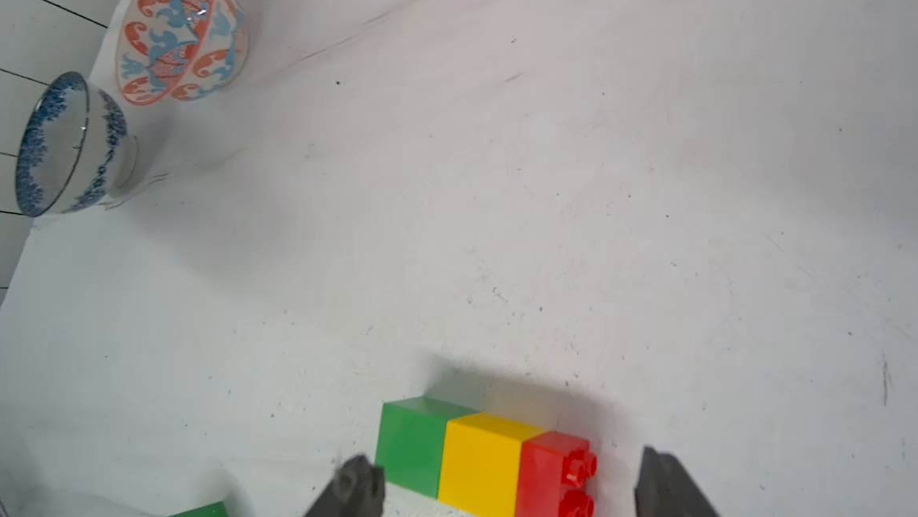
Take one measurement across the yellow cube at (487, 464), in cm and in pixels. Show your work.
True size ≈ 3.7 cm
Opposite edges: (443, 449), (518, 475)
Size in pixels = √((518 − 443)² + (475 − 449)²) = 79 px
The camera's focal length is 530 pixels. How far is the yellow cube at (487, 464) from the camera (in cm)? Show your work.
Depth = focal length × true size ÷ size in pixels = 530 × 3.7 ÷ 79 = 24.8 cm
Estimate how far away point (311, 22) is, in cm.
41.4
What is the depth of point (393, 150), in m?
0.343
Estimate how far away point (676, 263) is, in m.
0.244
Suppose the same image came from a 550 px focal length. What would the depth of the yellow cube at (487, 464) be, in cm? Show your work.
Depth = focal length × true size ÷ size in pixels = 550 × 3.7 ÷ 79 = 25.8 cm
